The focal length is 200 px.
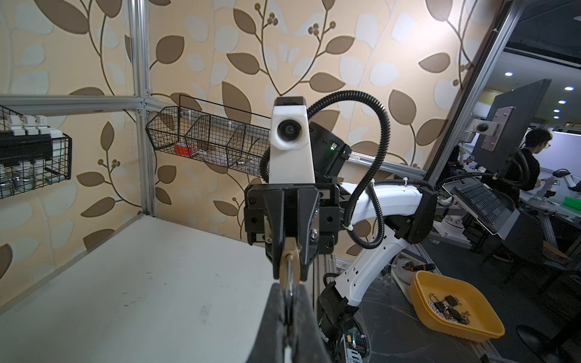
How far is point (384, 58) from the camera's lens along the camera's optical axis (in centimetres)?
60.4

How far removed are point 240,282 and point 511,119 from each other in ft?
2.865

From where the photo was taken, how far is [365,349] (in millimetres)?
541

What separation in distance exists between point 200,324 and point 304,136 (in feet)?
1.831

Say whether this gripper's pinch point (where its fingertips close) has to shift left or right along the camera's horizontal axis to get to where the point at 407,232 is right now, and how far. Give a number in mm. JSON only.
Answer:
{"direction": "right", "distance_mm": 261}

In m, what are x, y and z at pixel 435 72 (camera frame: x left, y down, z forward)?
(-0.436, -0.305, 0.602)

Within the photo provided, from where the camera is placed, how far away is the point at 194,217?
2.904 feet

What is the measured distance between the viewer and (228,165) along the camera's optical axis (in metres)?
0.614

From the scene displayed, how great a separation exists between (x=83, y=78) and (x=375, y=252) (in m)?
0.855

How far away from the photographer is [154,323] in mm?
492

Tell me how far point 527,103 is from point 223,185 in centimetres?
92.5

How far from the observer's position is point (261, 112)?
0.697m

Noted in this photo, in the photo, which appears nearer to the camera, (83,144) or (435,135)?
(83,144)

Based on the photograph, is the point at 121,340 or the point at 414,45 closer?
the point at 121,340

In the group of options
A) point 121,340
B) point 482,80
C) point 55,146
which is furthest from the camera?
point 482,80

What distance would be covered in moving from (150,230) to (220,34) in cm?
68.4

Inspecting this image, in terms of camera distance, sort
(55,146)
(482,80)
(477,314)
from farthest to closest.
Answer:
(477,314) → (482,80) → (55,146)

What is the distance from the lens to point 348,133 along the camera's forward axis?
689 millimetres

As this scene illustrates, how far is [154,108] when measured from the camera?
0.717 meters

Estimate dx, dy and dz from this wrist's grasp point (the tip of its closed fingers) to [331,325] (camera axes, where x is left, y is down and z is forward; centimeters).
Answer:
(-10.8, 29.3, 42.1)

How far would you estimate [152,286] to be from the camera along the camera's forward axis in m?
0.573

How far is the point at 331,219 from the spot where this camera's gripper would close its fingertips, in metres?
0.131

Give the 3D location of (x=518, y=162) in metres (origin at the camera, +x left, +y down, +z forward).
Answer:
(-0.521, -0.041, 0.460)

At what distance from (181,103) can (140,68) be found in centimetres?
15.2

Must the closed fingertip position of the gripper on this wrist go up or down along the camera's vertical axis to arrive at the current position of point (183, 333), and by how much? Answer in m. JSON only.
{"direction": "down", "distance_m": 0.293}

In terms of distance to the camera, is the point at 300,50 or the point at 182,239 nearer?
the point at 300,50

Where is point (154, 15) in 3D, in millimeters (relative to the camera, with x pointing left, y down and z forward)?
(430, -492, 640)
